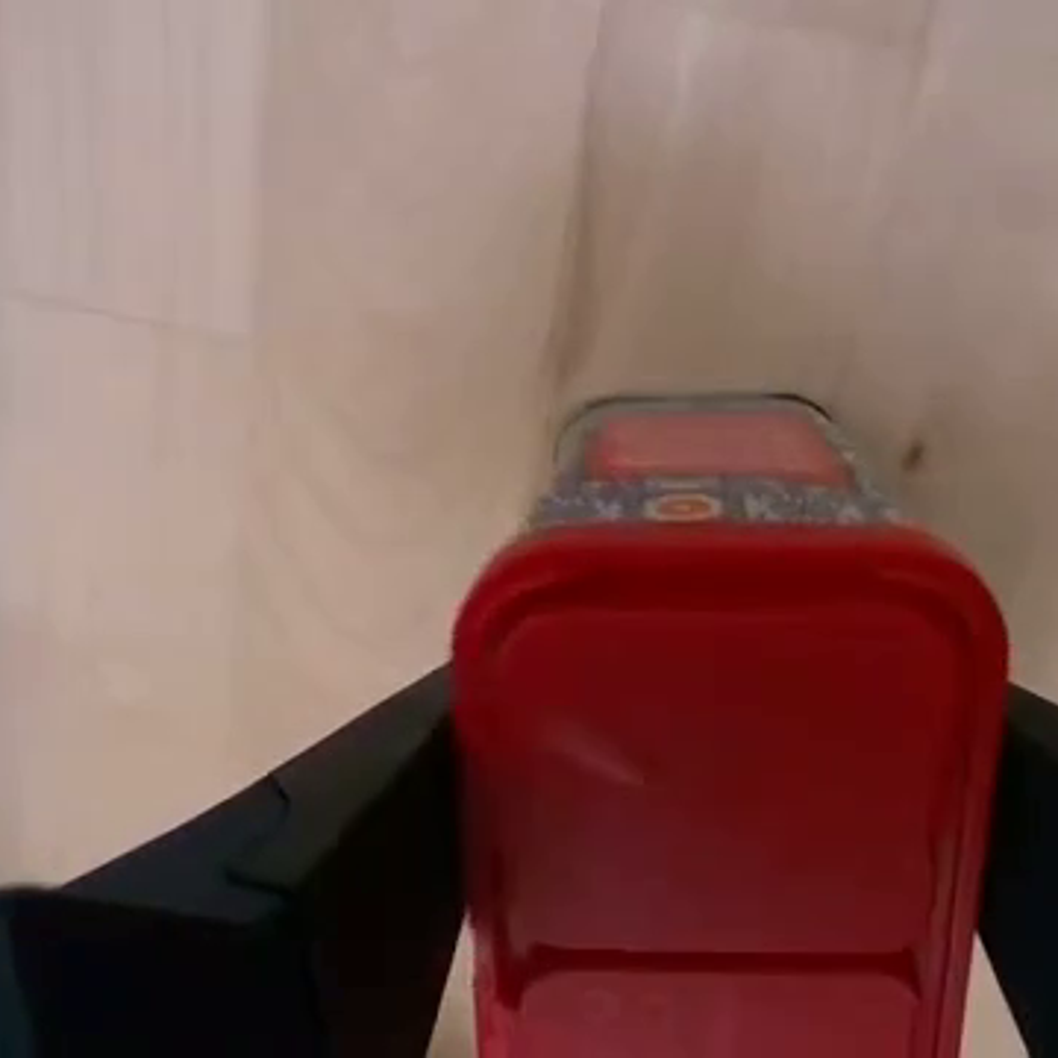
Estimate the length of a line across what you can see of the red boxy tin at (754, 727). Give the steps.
Real size ≈ 4.5 cm
Edges: (456, 727), (997, 727)
Apparent size = 997 - 456 = 541 px
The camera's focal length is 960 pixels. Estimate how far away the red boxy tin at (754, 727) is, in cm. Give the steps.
Depth = focal length * real size / apparent size = 960 * 4.5 / 541 = 8.0 cm
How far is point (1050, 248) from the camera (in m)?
0.138
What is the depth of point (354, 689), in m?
0.167
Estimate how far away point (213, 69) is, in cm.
13.6
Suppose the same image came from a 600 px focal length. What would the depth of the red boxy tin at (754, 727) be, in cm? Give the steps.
Depth = focal length * real size / apparent size = 600 * 4.5 / 541 = 5.0 cm
